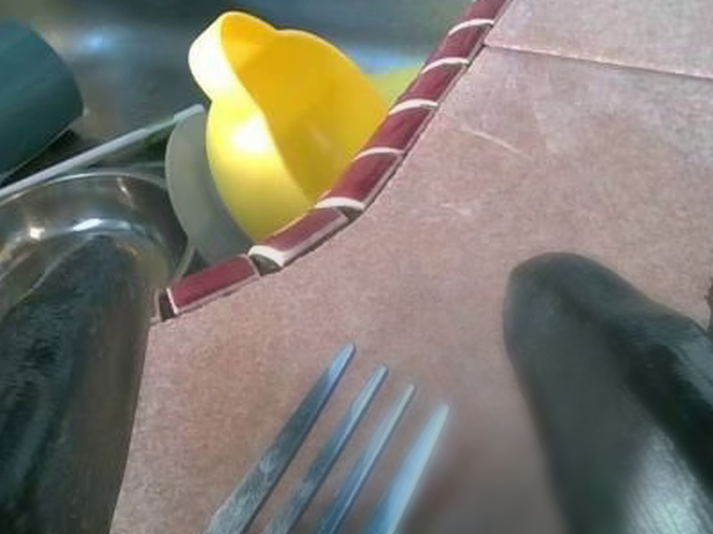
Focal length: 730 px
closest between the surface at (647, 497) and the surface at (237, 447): The surface at (647, 497).
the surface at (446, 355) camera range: 120 millimetres.
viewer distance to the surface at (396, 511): 102 millimetres.
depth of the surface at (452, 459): 107 millimetres.
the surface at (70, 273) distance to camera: 84 millimetres.
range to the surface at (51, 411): 62 millimetres.
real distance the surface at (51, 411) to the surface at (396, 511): 55 millimetres.
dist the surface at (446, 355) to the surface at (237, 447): 37 millimetres.
